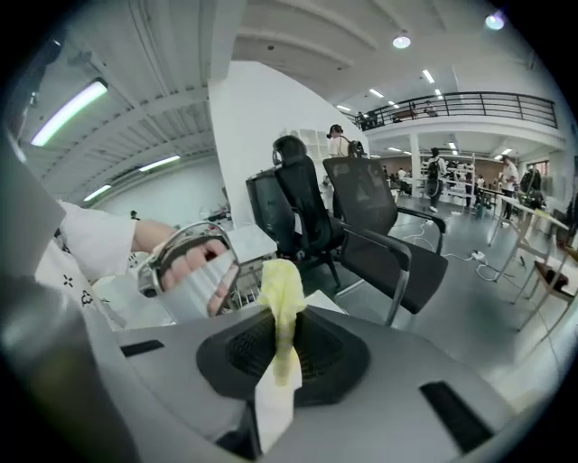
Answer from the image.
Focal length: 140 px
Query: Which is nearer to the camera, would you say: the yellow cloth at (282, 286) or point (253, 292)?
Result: the yellow cloth at (282, 286)
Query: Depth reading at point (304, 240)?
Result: 99.6 cm
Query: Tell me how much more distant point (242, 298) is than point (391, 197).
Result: 51.3 cm
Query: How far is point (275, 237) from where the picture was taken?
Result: 148.9 cm
